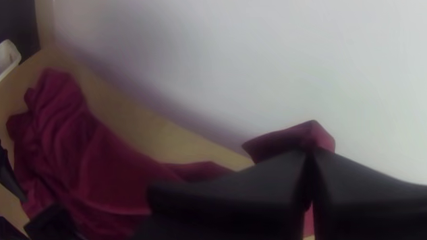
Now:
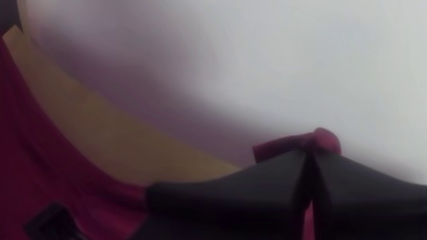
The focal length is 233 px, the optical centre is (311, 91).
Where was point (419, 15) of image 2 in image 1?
[368, 91]
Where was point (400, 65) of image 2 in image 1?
[358, 116]
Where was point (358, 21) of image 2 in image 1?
[336, 94]
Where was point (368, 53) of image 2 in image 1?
[341, 110]
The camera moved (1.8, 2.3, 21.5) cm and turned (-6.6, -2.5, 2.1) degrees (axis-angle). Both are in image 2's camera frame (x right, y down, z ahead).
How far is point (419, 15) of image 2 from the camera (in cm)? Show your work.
In image 1: (368, 91)
Lens distortion: too large to triangulate
Depth by eye ~ 20.4 cm
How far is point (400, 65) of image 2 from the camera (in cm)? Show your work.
In image 1: (358, 116)
Lens distortion: too large to triangulate
Depth by eye ~ 24.1 cm
